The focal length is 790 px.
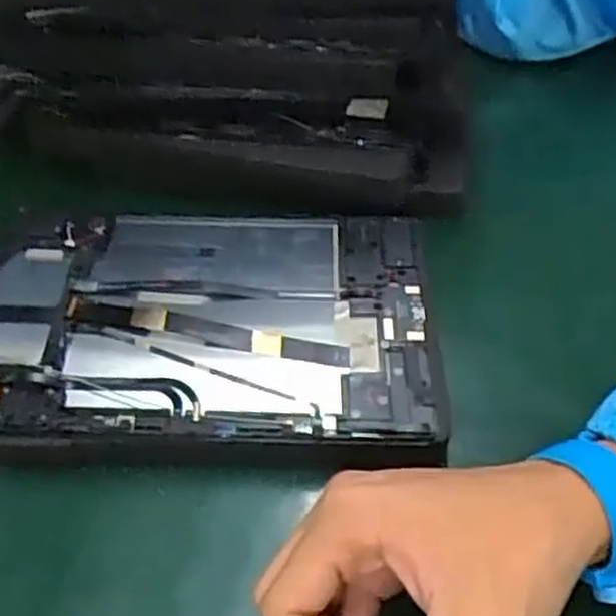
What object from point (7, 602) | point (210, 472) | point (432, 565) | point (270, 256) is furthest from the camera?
point (270, 256)

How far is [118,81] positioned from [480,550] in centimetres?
33.3

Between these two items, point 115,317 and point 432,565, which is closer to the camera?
point 432,565

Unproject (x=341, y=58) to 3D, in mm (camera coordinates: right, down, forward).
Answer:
(19, -141, 441)

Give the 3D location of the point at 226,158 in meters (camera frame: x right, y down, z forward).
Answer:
(-0.049, -0.091, 0.476)

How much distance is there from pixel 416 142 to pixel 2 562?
31.6cm

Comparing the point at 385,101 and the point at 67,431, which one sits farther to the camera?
the point at 385,101

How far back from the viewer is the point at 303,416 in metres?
0.38

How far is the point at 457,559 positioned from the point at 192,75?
0.30 meters

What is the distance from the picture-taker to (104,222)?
0.46m

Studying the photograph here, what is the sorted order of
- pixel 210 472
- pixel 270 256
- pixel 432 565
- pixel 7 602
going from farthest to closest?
pixel 270 256 > pixel 210 472 > pixel 7 602 > pixel 432 565

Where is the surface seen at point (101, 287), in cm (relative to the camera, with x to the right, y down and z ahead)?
(-11.1, -1.1, 42.6)

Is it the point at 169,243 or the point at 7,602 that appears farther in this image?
the point at 169,243

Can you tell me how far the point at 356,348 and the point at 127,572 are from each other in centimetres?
15.1

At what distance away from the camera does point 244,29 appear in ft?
1.42

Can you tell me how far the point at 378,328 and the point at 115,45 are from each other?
0.22 meters

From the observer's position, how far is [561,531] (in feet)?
0.97

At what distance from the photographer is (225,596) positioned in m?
0.35

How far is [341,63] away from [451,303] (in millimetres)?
149

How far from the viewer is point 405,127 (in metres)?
0.48

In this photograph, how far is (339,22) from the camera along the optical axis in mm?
431

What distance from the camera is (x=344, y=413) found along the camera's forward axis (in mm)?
379

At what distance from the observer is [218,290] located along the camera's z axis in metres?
0.43
